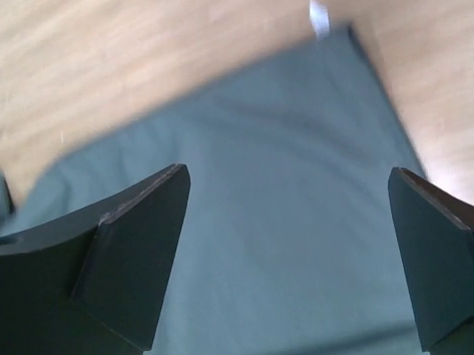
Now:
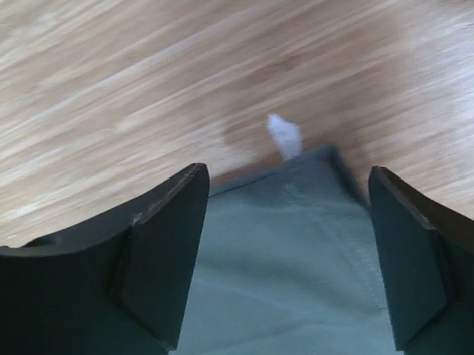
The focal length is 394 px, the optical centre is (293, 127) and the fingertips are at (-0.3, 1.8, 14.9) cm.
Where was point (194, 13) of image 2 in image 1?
out of view
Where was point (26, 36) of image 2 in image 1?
out of view
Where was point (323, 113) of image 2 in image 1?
[349, 0]
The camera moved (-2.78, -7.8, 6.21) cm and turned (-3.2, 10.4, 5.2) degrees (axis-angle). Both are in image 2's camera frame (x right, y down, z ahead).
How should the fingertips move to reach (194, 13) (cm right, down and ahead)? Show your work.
In image 1: out of view, so can't triangulate
Estimated depth: about 14.8 cm
Right of the camera = (x - centre x) * depth / focal length = (194 - 293) * 14.8 / 394 = -3.7 cm
Down from the camera = (y - centre y) * depth / focal length = (13 - 127) * 14.8 / 394 = -4.3 cm
Offset = (right, down, depth) - fingertips = (-3.7, -4.3, 14.8) - (-0.3, 1.8, 14.9) = (-3.4, -6.1, -0.1) cm
Between the fingers? no
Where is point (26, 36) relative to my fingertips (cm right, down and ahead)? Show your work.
In image 1: out of view, so can't triangulate
Estimated depth: about 16.1 cm
Right of the camera: about -11.1 cm
Down from the camera: about -3.8 cm
Offset = (right, down, depth) - fingertips = (-11.1, -3.8, 16.1) - (-0.3, 1.8, 14.9) = (-10.8, -5.6, 1.2) cm
Between the fingers? no
